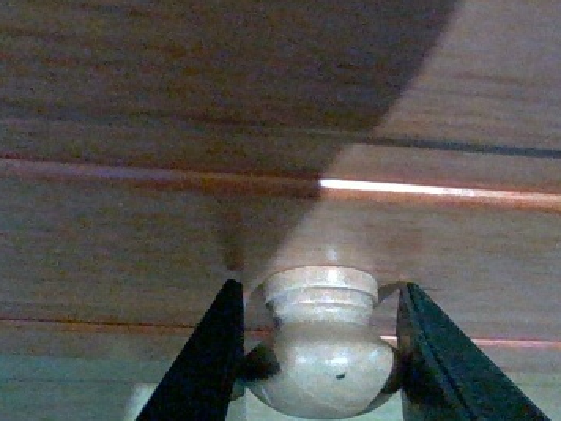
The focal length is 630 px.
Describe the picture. Two dark gripper fingers are on either side of a round, pale, shiny knob in front of a brown wood-grain surface with a shadow across its upper left.
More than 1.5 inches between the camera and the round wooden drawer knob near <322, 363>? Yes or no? Yes
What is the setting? It is a close-up of the front of a piece of brown wooden furniture, partly in shadow.
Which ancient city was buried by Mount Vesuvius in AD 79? Pompeii was buried when Mount Vesuvius erupted in AD 79.
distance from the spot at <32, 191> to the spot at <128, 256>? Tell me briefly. 0.8 inches
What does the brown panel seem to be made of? It seems to be made of wood, with a visible grain.
